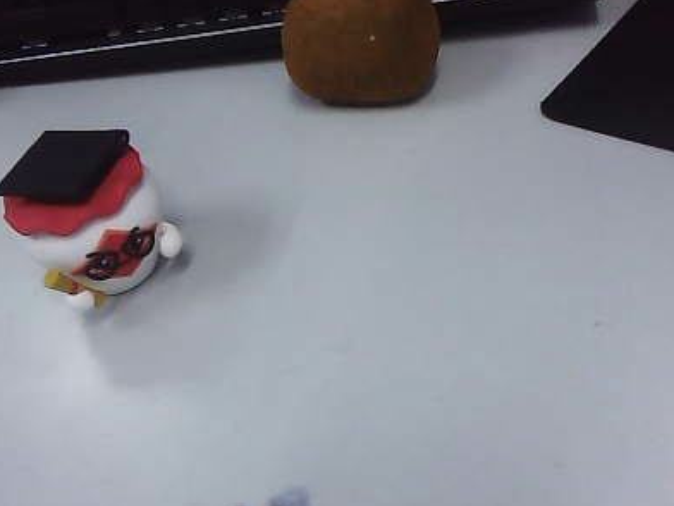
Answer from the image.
The segment joining the surface at (604,2) and the surface at (33,181) has a length of 27.8 centimetres.
In this image, the depth of the surface at (33,181) is roughly 27.0 centimetres.
Straight-line distance, the surface at (484,31) to the surface at (410,450): 23.2 centimetres.
As far as I can tell, the surface at (410,450) is 22.8 centimetres from the camera.
